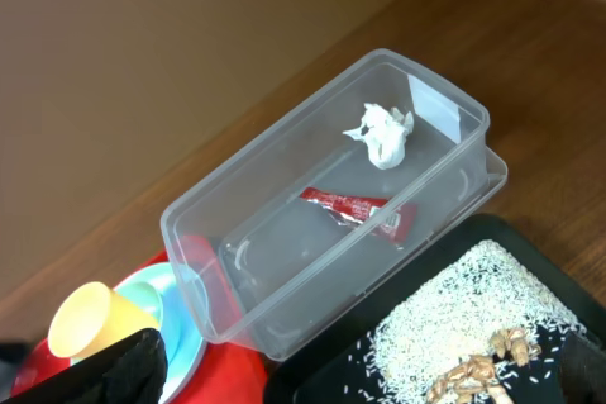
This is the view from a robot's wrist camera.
> Give the horizontal offset in the image from the fingertips to the red wrapper.
1.1cm to the left.
> Could you tell me the side and height adjustment to line the gripper up with the black tray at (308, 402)?
1. 5.1cm to the right, then 25.7cm down
2. 5.1cm to the left, then 25.7cm up
3. 5.1cm to the right, then 25.7cm up
4. 5.1cm to the left, then 25.7cm down
4.
> Give the along-axis distance from the fingertip plane to the red wrapper.
1. 16.1cm
2. 33.8cm
2.
> How far are the fingers' ends from the yellow cup?
1. 40.9cm
2. 18.9cm
1.
> Along the approach direction, how far is the black tray past the fingertips?
1. 19.4cm
2. 85.7cm
3. 9.3cm
4. 40.8cm
1.
